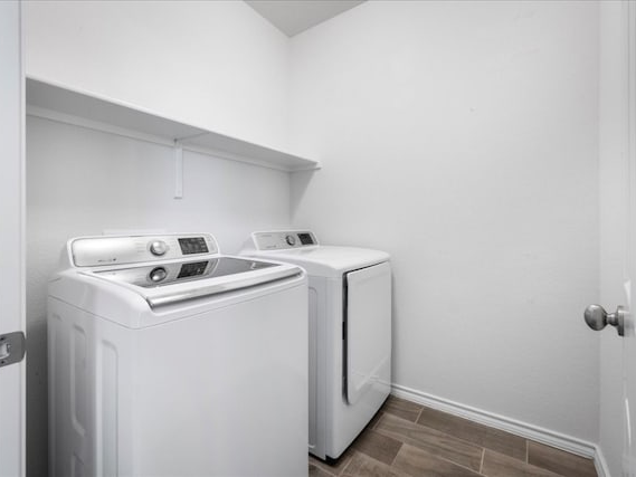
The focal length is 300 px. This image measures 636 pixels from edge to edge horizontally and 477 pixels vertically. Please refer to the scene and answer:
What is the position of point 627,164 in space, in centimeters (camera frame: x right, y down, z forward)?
(71, -17, 71)

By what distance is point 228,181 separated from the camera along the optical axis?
1.97 m

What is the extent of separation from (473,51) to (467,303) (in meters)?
1.47

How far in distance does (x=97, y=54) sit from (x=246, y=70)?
3.30ft

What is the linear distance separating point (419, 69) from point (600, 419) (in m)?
2.13

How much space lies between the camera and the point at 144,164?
1.52 m

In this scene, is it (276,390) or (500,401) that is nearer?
(276,390)

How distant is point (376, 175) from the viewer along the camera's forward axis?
6.89 ft

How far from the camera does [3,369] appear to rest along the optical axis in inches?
23.2

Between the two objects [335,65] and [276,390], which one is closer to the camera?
[276,390]

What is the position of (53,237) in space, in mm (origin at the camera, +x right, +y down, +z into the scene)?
(-1110, -5, 1208)

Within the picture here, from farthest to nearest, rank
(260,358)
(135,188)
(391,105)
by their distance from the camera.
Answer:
(391,105)
(135,188)
(260,358)

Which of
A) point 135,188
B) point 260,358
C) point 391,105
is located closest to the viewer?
point 260,358

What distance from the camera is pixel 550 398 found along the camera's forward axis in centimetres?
160

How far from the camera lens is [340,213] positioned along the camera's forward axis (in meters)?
2.26

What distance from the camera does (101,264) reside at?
1117 millimetres

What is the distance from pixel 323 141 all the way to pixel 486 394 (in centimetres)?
199

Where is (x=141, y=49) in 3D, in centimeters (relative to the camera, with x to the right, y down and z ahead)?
(-91, -97, 150)

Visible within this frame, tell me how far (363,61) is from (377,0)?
40cm

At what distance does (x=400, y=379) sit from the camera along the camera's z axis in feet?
6.64

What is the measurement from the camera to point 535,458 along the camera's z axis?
59.5 inches

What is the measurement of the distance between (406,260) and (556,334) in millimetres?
840

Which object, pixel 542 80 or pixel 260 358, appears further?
pixel 542 80
